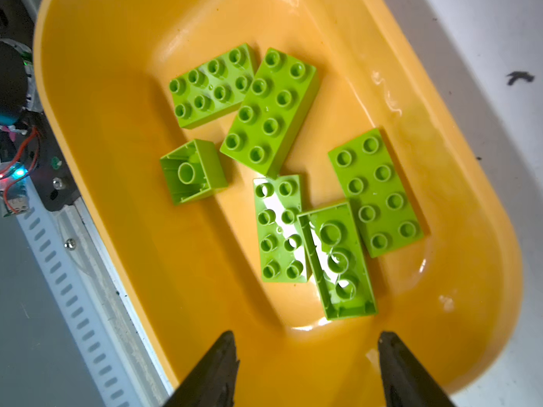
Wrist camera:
Sideways, where's the upside-down green brick seen at column 342, row 260 compared to the fingertips? Answer in a sentence.
Answer: The left-right offset of the upside-down green brick seen at column 342, row 260 with respect to the end effector is 0.024 metres to the right.
